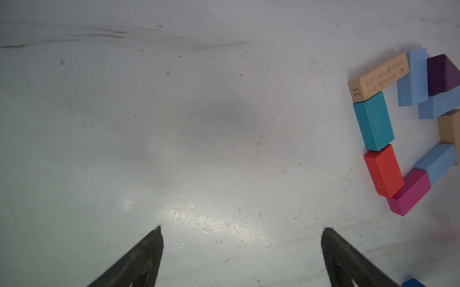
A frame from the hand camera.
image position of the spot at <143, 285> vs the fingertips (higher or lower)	lower
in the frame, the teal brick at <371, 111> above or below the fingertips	above
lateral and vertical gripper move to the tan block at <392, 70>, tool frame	17.9 cm right / 7.5 cm up
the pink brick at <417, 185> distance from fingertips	27.2 cm
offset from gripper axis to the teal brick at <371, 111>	15.4 cm right / 3.6 cm up
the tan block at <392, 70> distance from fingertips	23.7 cm
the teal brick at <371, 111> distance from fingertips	19.5 cm
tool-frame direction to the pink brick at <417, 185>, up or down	down
